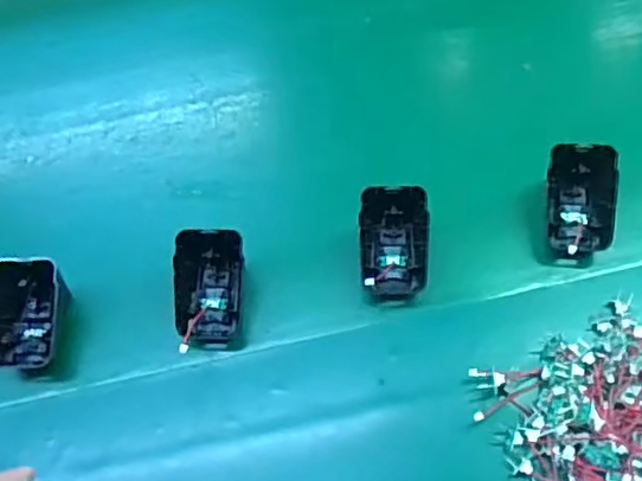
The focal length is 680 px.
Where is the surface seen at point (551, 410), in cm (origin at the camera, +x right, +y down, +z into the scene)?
(13.5, 10.1, 38.6)

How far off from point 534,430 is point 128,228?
315 millimetres

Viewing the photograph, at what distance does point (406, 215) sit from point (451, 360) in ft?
0.329

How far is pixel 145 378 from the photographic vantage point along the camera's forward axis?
42.6 cm

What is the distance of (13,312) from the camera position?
0.440m

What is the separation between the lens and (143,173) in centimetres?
52.6

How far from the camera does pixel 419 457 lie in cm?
40.0

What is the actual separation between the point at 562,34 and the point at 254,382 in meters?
0.602

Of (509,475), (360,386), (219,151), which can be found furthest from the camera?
(219,151)

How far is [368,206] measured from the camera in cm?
44.6

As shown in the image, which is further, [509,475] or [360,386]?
[360,386]

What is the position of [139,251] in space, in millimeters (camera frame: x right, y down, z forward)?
(-133, 11, 500)

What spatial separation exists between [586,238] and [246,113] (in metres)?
0.274

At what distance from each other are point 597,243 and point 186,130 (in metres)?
0.317

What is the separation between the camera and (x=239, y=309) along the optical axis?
45.2 cm

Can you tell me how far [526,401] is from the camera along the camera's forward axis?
0.395m

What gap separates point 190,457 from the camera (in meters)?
0.402

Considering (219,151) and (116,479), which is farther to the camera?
(219,151)

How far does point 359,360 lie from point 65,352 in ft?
0.674

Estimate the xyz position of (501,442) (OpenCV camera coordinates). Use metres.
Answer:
(0.107, 0.120, 0.388)

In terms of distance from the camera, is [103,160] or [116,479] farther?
[103,160]

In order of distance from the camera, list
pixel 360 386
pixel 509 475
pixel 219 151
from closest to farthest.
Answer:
pixel 509 475 < pixel 360 386 < pixel 219 151

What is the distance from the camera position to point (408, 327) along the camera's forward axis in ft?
1.410
